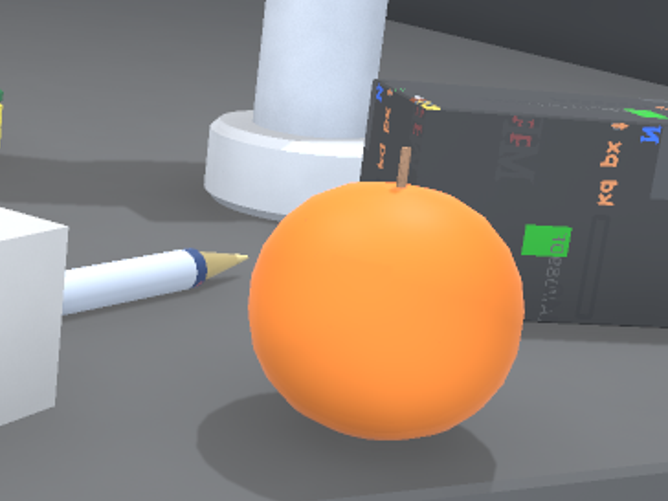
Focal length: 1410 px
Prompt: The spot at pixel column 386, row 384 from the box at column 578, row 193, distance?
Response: roughly 171mm

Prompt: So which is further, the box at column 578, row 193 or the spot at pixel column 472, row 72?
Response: the spot at pixel column 472, row 72

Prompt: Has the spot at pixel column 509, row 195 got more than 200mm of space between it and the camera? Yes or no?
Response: yes

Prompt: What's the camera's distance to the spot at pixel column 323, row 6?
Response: roughly 592mm

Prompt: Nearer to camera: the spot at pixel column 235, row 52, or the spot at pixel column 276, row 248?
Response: the spot at pixel column 276, row 248

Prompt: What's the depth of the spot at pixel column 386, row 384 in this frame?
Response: roughly 341mm

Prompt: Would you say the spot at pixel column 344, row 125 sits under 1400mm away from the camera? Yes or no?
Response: yes

